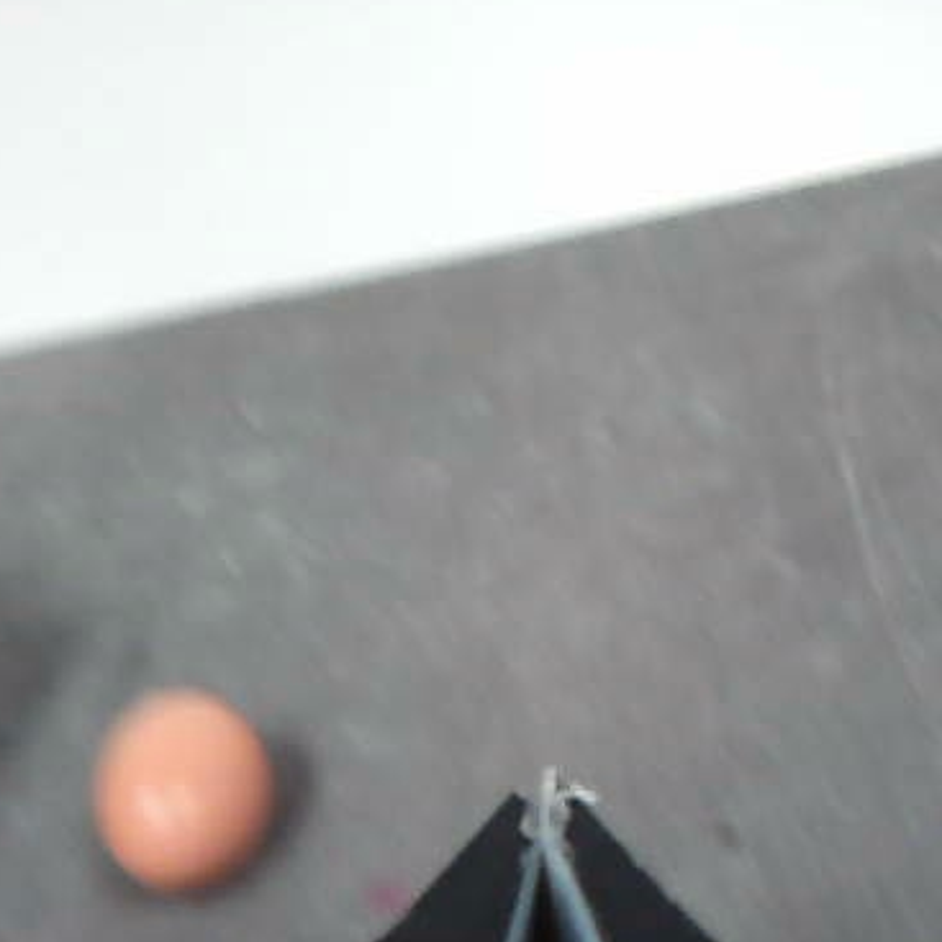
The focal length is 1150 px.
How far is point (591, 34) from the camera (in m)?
0.685
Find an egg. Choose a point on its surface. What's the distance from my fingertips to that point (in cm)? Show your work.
Where the fingertips would meet: pixel (553, 819), depth ≈ 13.4 cm
Egg: pixel (180, 786), depth ≈ 29.6 cm
Forward = object depth − fingertip depth = 29.6 − 13.4 = 16.2 cm
Right of the fingertips ≈ -9.5 cm
Down from the fingertips ≈ 2.3 cm
Straight-line distance = √(forward² + right² + down²) = √(16.2² + (-9.5)² + 2.3²) = 18.9 cm
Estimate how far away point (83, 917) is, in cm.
31.3
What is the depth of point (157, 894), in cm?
31.5
